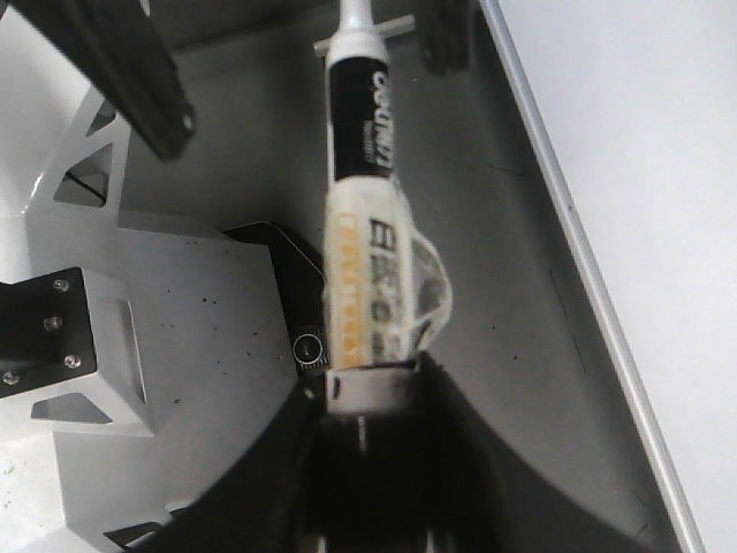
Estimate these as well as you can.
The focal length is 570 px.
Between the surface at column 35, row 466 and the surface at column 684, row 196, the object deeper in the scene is the surface at column 35, row 466.
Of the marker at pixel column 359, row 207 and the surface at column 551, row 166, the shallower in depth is the marker at pixel column 359, row 207.
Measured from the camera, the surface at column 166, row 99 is 11.9 cm away.
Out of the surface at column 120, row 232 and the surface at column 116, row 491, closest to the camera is the surface at column 116, row 491.
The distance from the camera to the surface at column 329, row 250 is 12.2 cm.
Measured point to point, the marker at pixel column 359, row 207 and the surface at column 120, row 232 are 55.5 cm apart.
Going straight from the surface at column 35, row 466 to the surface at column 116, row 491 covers 7.5 cm.
